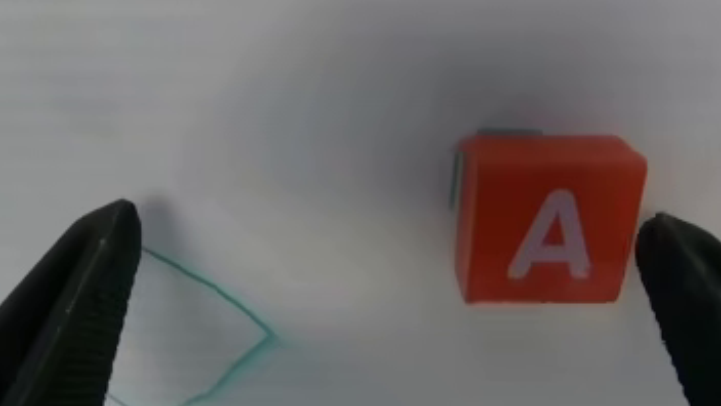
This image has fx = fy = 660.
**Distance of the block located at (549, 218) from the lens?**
0.119 metres.

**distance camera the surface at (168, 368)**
0.148 metres.

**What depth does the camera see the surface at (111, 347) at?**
0.108 metres.

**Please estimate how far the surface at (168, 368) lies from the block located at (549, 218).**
0.090 metres.

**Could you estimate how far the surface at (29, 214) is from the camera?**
0.133 metres.

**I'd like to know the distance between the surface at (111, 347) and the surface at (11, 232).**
0.044 metres.

